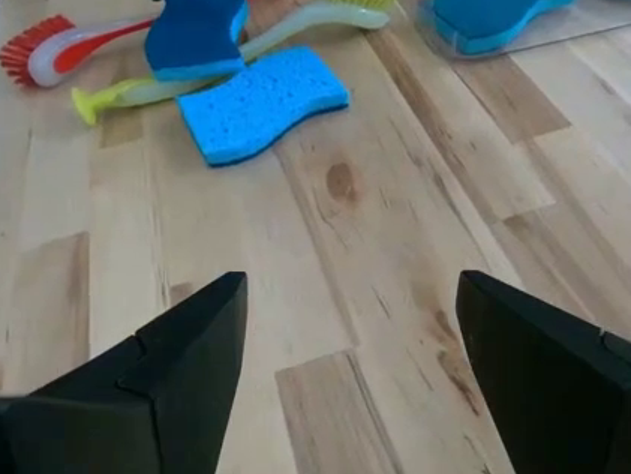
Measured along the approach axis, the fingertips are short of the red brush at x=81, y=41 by 12.1 inches.
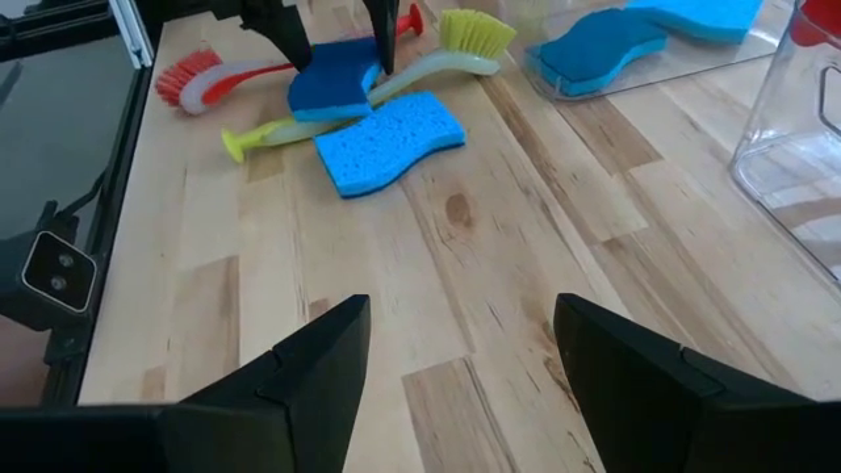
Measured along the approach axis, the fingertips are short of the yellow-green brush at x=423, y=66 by 11.7 inches.
